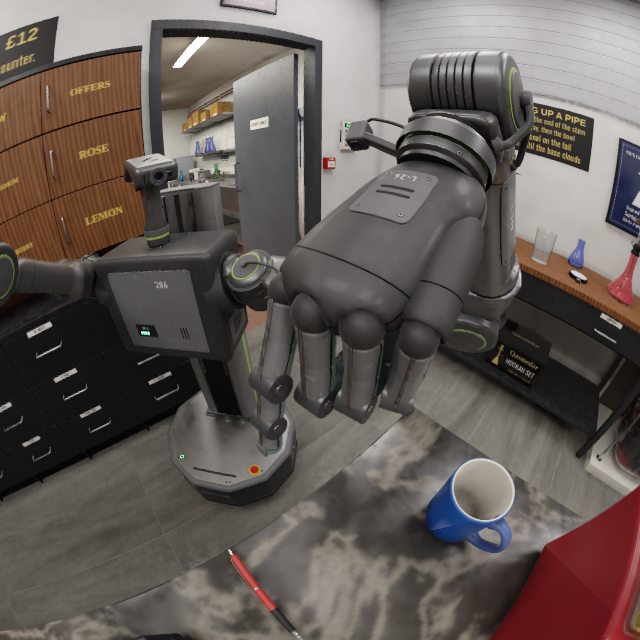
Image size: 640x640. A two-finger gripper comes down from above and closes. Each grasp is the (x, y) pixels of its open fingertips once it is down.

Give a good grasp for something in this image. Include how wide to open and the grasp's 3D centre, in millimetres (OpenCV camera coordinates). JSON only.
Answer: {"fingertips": [[449, 472], [495, 526]], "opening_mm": 90, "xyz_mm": [169, 199, 235]}

